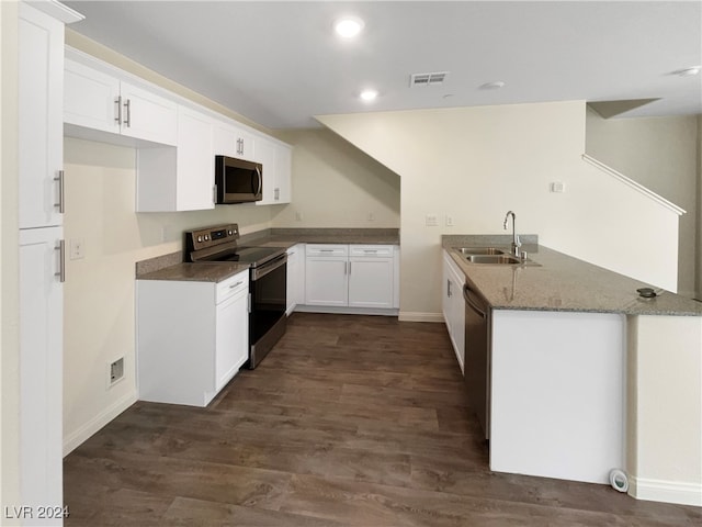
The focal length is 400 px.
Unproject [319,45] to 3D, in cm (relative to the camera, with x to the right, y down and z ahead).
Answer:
(-20, -137, 249)

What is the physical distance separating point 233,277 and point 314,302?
203cm

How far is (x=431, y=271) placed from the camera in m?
4.51

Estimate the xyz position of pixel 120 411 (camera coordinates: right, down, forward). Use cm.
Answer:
(-149, 95, 256)

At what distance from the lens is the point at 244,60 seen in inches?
107

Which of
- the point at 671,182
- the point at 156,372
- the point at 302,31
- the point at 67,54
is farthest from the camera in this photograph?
the point at 671,182

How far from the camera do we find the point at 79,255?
2.21m

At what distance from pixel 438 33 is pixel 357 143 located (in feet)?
7.02

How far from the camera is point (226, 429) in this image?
2.38 m

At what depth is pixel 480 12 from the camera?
209cm

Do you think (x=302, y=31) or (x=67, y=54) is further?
(x=302, y=31)

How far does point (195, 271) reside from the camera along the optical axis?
9.37ft

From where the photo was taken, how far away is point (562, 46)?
255 cm

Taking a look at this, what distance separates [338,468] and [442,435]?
673 mm

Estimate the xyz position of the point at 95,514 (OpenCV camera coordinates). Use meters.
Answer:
(-1.11, 1.09, 1.72)

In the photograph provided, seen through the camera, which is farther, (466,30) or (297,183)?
(297,183)

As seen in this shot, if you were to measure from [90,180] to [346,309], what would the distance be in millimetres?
3181

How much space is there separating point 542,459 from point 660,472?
490 millimetres

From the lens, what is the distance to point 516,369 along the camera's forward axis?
1.95 m

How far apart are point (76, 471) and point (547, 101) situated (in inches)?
186

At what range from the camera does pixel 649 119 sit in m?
4.93

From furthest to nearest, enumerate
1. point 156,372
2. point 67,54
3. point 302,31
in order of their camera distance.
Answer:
1. point 156,372
2. point 302,31
3. point 67,54

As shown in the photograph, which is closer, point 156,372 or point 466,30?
point 466,30
